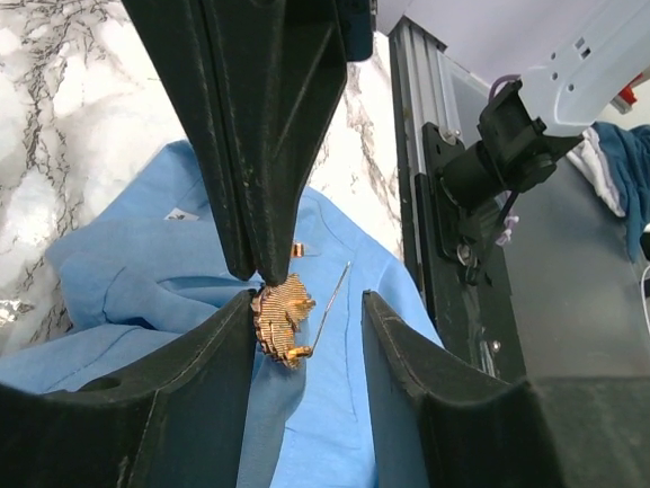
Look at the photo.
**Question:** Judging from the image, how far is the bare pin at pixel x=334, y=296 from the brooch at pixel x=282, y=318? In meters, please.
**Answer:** 0.204

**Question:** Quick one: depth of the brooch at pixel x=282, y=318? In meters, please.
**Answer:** 0.142

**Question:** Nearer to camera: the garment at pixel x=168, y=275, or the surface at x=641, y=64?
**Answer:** garment at pixel x=168, y=275

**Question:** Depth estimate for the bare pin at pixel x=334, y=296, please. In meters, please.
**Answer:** 0.344

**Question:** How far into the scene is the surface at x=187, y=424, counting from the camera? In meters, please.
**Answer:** 0.072

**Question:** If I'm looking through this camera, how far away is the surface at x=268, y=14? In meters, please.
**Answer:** 0.094

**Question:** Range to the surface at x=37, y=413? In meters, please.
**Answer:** 0.041

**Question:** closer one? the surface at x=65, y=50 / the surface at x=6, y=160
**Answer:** surface at x=6, y=160

